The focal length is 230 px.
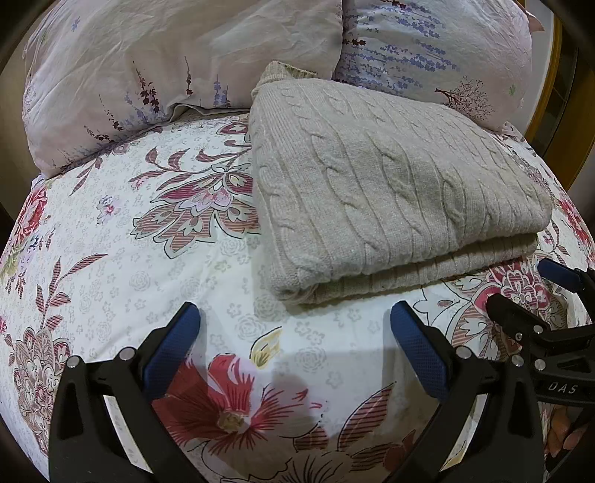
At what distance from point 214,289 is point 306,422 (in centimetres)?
7.6

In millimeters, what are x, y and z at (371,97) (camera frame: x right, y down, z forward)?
(60, -113, 140)

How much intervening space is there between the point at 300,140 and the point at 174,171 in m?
0.118

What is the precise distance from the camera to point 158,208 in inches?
5.38

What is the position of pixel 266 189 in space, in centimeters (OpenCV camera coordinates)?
(-1.1, -2.4, 9.4)

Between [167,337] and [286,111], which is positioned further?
[286,111]

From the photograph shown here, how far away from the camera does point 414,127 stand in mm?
123

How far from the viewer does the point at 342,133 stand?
9.7 cm

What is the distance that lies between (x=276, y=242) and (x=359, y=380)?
0.227ft

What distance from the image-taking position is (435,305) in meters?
0.107

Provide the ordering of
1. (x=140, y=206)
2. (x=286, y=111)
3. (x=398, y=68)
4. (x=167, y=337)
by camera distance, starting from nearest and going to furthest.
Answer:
(x=167, y=337), (x=286, y=111), (x=140, y=206), (x=398, y=68)

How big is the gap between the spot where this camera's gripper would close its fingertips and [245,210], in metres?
0.064

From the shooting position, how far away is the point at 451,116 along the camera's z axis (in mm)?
153

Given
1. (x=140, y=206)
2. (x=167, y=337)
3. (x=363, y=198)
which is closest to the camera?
(x=167, y=337)

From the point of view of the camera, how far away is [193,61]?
167mm

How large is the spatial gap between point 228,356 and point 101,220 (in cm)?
14.4

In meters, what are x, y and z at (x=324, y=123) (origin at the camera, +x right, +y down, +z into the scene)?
(0.016, -0.062, 0.104)

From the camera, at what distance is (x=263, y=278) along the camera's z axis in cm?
11.1

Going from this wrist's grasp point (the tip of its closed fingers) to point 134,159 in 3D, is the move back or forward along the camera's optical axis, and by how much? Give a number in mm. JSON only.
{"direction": "forward", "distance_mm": 44}

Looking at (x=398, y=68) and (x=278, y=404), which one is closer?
(x=278, y=404)

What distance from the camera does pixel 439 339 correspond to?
0.220 ft

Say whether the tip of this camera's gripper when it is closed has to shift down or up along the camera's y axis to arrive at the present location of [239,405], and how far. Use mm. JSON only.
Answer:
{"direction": "down", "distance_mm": 32}

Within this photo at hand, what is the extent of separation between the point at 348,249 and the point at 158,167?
0.173 meters

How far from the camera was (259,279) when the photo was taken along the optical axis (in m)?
0.111

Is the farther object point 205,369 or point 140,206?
point 140,206

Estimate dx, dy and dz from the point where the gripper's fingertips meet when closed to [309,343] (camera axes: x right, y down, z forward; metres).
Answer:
(0.008, 0.008, -0.037)
